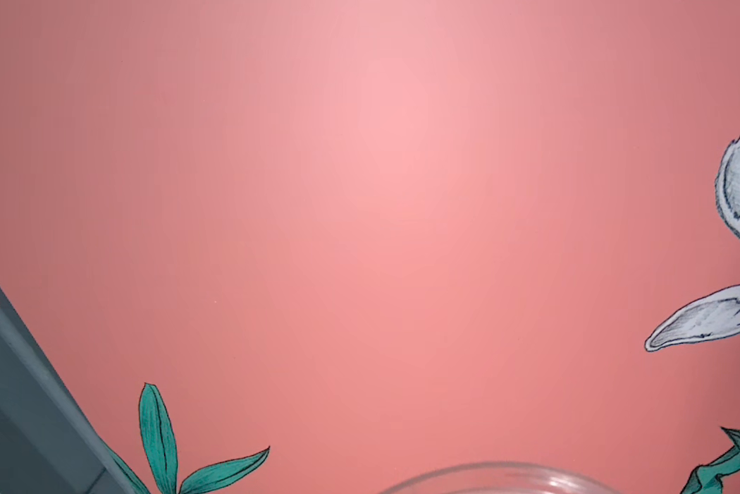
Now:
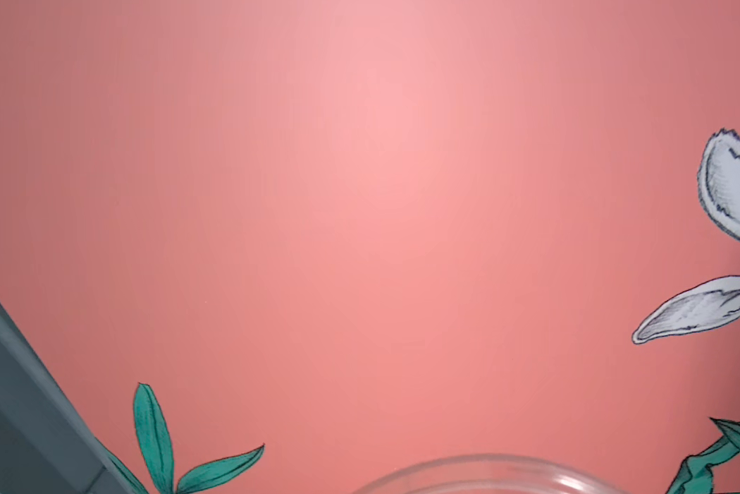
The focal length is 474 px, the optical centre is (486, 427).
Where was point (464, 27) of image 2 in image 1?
[483, 29]
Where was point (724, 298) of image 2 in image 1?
[738, 307]
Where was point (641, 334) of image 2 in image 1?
[654, 342]
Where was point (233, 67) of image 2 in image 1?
[251, 67]
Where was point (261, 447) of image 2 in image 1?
[266, 449]
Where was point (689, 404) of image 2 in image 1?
[700, 413]
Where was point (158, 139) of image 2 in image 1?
[172, 138]
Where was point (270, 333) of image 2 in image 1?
[279, 335]
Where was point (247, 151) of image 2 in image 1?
[261, 151]
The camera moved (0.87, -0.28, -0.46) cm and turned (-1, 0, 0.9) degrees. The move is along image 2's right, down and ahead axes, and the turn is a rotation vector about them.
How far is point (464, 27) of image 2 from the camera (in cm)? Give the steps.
Same point in image 1: (483, 29)
Lens distortion: small, but non-square pixels can throw off triangulation
Depth by eye ≈ 29.9 cm
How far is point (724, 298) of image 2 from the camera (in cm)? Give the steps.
Same point in image 1: (738, 307)
Lens distortion: small, but non-square pixels can throw off triangulation
Depth by eye ≈ 40.2 cm
